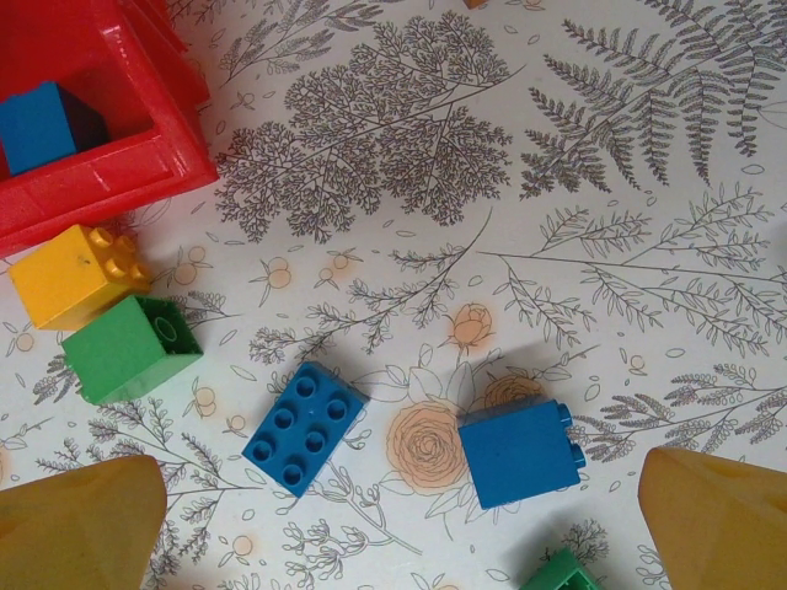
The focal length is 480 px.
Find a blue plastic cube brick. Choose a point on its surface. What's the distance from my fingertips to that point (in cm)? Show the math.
Where the fingertips would meet: at (403, 477), depth ≈ 9.3 cm
Blue plastic cube brick: at (317, 406), depth ≈ 20.1 cm
Ahead = object depth - fingertip depth = 20.1 - 9.3 = 10.8 cm
Right of the fingertips ≈ -3.4 cm
Down from the fingertips ≈ 1.1 cm
Total distance = sqrt(ahead^2 + right^2 + down^2) = sqrt(10.8^2 + (-3.4)^2 + 1.1^2) = 11.4 cm
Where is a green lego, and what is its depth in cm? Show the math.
Pixel: (140, 343)
Edges: (104, 313), (154, 387)
Apparent size = sqrt((154 - 104)^2 + (387 - 313)^2) = 89 px
Actual size ≈ 4.0 cm
Distance = focal length * actual size / apparent size = 480 * 4.0 / 89 = 21.6 cm
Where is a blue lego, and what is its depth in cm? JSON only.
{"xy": [47, 125], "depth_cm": 21.0}
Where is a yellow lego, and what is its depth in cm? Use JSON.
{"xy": [86, 269], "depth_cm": 20.5}
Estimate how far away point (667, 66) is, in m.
0.222
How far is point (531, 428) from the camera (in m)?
0.180
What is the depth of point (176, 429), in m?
0.226
